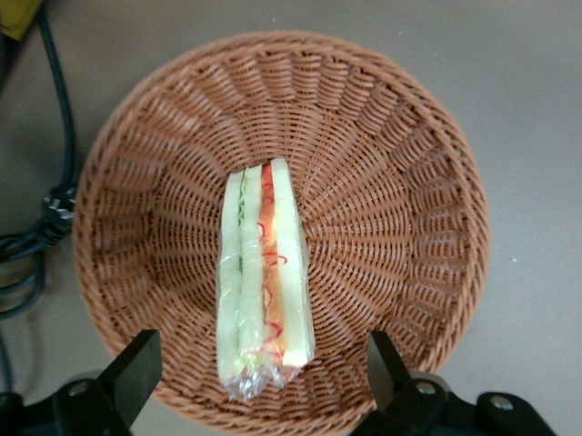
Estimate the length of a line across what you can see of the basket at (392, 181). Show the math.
Actual size ~ 29.1 cm
Edges: (74, 233), (489, 233)
Apparent size = 489 - 74 = 415 px
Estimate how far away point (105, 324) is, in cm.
25.4
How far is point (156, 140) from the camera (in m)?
0.26
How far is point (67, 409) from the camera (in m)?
0.10
